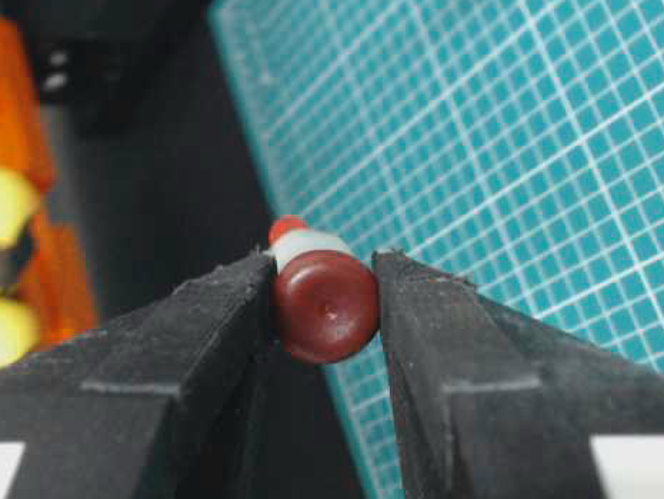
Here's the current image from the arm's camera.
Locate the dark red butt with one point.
327,306
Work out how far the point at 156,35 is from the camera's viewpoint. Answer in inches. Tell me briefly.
It's roughly 21.9 in from the lens.
